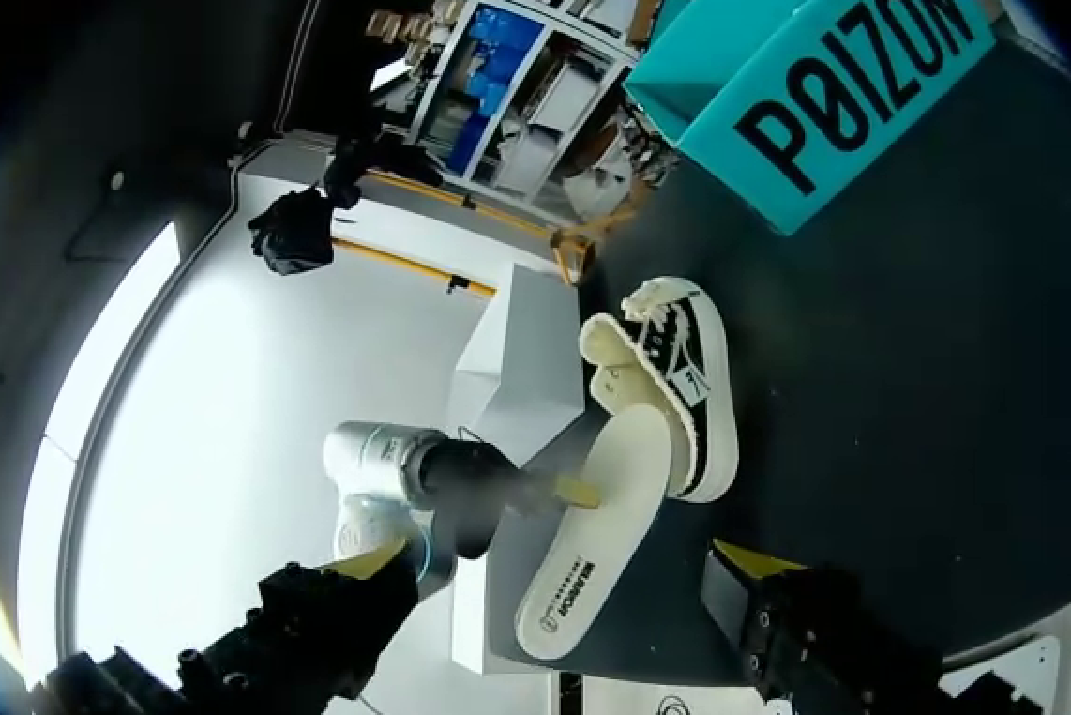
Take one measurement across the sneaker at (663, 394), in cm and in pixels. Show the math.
True size ~ 12.3 cm
Edges: (604, 408), (728, 379)
Size in pixels = sqrt((728 - 604)**2 + (408 - 379)**2) = 127 px
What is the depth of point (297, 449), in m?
1.413
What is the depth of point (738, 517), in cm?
30.9
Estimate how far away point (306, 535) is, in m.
1.291
